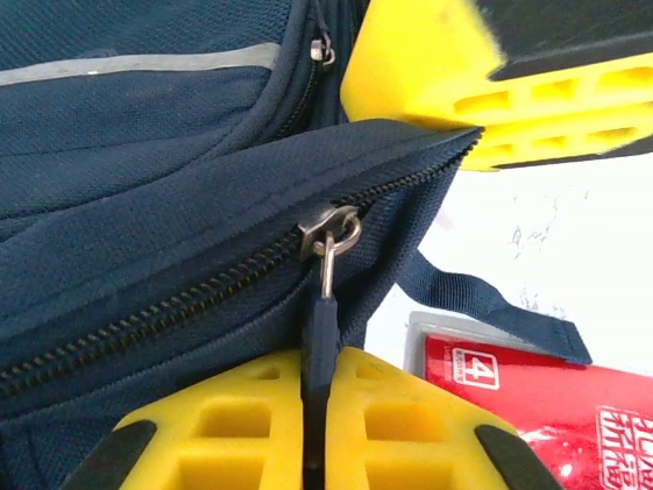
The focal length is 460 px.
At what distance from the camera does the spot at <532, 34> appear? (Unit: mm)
68 mm
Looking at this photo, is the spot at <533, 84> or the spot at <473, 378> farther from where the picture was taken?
The spot at <473, 378>
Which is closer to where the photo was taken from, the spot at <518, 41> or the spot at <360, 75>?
The spot at <518, 41>
